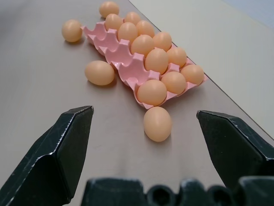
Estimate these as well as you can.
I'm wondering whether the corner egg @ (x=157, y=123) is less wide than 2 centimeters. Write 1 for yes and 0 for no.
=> 0
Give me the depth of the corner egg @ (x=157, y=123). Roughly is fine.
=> It's about 21 centimeters away.
